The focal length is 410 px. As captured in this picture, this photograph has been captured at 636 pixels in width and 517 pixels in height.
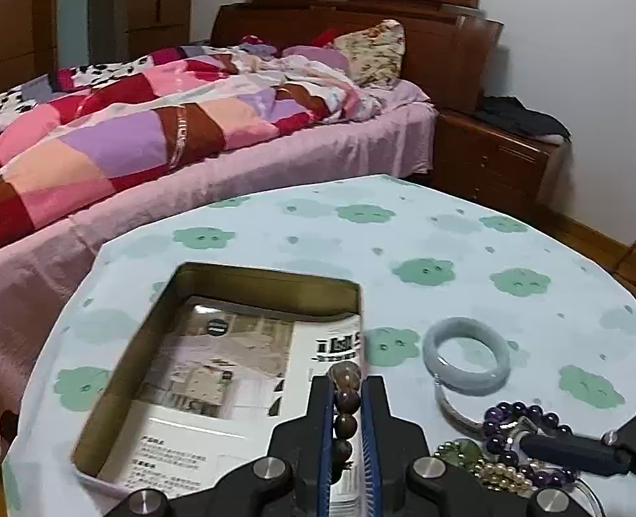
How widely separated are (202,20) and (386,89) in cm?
227.7

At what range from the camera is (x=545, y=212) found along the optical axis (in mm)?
1680

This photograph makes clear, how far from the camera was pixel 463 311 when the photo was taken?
350mm

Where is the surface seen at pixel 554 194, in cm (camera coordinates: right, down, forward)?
(115.6, -33.5, 173.8)

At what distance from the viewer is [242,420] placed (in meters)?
0.244

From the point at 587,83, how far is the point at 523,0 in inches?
19.40

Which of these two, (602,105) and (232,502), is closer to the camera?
(232,502)

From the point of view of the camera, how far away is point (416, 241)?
44.1cm

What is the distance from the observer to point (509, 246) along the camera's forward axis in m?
0.440

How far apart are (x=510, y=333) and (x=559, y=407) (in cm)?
8.7

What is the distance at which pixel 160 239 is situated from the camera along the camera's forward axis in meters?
0.413

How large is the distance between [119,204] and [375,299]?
2.233 feet

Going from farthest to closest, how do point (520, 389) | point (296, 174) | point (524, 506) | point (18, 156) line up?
point (296, 174) > point (18, 156) > point (520, 389) > point (524, 506)

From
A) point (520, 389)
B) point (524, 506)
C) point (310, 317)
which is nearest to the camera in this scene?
point (524, 506)

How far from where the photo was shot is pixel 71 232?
2.386 ft

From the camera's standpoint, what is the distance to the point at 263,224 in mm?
447

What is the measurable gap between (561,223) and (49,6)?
11.364ft

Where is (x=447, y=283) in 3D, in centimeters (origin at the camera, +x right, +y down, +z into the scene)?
(12.6, 2.4, 38.3)

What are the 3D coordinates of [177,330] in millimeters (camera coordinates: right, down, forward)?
(-113, 56, 307)

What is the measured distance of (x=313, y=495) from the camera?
0.071 metres

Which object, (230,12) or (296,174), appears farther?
(230,12)

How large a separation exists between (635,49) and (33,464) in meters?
2.120

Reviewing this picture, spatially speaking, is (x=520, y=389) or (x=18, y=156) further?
(x=18, y=156)
